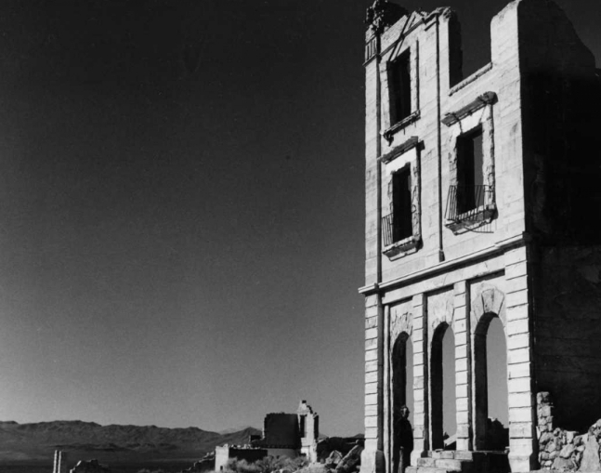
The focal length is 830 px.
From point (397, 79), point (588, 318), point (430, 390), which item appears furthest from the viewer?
point (397, 79)

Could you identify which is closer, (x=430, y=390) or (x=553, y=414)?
(x=553, y=414)

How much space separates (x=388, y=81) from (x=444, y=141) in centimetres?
369

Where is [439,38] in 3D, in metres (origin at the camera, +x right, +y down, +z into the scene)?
(3.29, -4.67, 19.54)

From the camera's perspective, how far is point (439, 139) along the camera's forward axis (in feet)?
62.6

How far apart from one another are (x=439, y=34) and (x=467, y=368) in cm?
792

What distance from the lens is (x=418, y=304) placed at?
19311 millimetres

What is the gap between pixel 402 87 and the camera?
22048mm

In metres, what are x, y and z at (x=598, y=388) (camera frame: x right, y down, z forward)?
(5.57, 2.85, 15.44)

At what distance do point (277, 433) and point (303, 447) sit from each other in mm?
2197

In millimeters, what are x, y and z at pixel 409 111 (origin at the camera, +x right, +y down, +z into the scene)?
(2855, -3269, 21731)

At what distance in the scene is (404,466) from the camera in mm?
18321

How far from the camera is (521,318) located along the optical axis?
15.4m

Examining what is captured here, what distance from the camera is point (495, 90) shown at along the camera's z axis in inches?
678

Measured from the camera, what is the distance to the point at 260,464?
103 feet

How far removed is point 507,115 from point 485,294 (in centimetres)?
363

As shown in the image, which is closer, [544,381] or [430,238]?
[544,381]

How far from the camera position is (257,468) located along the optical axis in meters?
29.0

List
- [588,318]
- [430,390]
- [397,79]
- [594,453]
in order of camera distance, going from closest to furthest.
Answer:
[594,453]
[588,318]
[430,390]
[397,79]

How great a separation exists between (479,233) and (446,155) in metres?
2.41

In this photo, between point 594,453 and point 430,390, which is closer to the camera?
point 594,453

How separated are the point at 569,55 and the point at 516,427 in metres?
7.54

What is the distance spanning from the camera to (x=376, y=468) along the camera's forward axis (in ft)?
64.6
